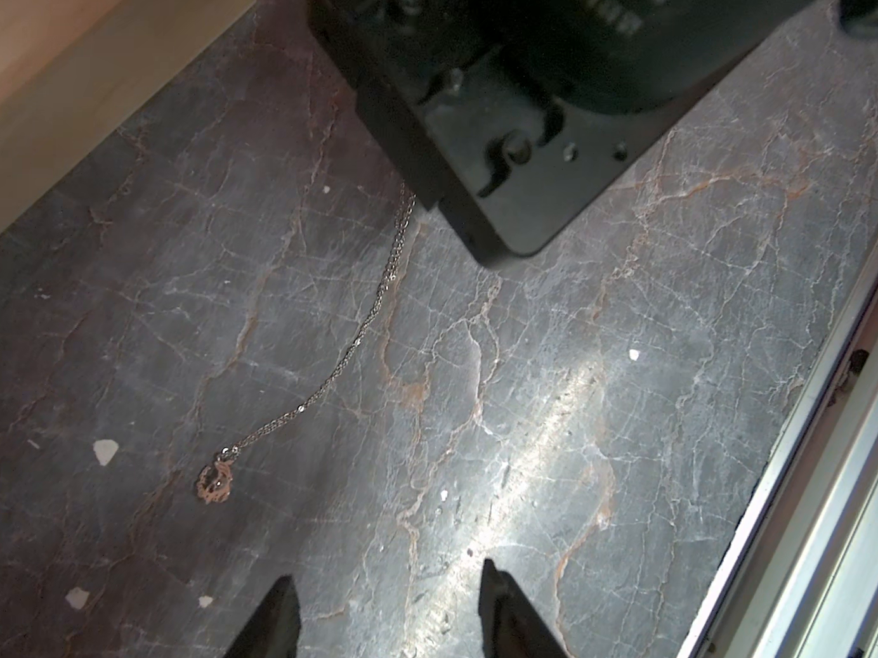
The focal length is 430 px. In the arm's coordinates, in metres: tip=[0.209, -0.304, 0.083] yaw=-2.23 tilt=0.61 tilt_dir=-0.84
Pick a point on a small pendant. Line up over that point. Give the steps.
Small pendant: at (214, 483)
Where the gripper would land: (370, 515)
Offset right in the picture ≈ -0.058 m
Offset up in the picture ≈ 0.013 m
Picture right, in the arm's axes = (cos(yaw), sin(yaw)) = (cos(-2.23), sin(-2.23)) = (-0.612, -0.790)
Picture up, in the arm's axes = (-sin(yaw), cos(yaw)) = (0.790, -0.612)
Move = offset right × picture right + offset up × picture up = -0.058 × (-0.612, -0.790) + 0.013 × (0.790, -0.612) = (0.046, 0.038) m
New position = tip + move = (0.209, -0.304) + (0.046, 0.038) = (0.255, -0.266) m
Distance to move = √(0.046² + 0.038²) = 0.060 m
Already lined up (within 0.02 m)? 0.060 ≥ 0.02, so no
